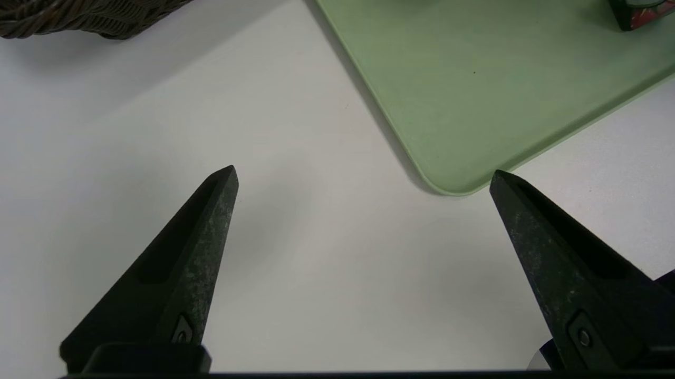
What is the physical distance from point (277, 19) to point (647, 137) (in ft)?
1.09

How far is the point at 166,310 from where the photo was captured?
6.9 cm

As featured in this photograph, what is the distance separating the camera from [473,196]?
28.9 cm

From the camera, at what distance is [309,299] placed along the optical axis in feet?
0.96

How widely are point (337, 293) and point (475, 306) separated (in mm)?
117

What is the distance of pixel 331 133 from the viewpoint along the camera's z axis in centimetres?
29.5

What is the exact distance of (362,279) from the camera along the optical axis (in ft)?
0.95

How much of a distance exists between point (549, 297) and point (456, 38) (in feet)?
0.86

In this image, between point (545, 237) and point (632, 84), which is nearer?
point (545, 237)

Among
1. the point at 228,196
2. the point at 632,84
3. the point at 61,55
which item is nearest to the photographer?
the point at 228,196

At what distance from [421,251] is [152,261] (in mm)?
242

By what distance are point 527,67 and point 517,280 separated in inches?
7.14

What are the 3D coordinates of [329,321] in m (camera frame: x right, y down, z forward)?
(-0.007, 0.112, 0.291)

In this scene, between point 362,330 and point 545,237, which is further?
point 362,330

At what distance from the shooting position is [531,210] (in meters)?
0.10

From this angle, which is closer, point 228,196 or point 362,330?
point 228,196

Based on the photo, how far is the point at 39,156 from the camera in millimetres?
303

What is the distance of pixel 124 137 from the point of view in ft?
0.99

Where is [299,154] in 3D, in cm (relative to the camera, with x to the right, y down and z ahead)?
(-3.2, -3.2, 29.5)

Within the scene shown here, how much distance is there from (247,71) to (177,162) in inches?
4.01

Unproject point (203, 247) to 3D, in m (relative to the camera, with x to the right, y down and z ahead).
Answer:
(-0.036, 0.015, 0.091)

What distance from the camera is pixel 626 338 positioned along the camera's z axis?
0.07 m

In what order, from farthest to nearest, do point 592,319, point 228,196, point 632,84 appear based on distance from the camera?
point 632,84 > point 228,196 > point 592,319
